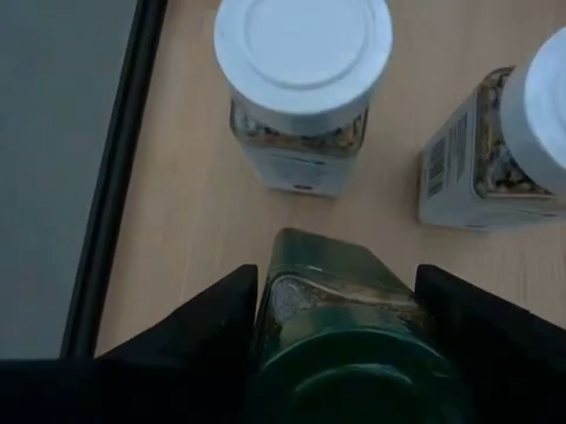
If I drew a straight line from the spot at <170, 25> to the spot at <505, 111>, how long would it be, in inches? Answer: ~14.3 in
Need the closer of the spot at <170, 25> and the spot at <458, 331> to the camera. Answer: The spot at <458, 331> is nearer.
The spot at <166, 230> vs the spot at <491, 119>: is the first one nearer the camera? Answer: nope
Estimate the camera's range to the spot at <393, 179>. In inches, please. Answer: It's about 7.5 in away.
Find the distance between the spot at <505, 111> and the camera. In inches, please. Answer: I'd say 3.9 in.
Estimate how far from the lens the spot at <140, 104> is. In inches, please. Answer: It's about 14.5 in away.
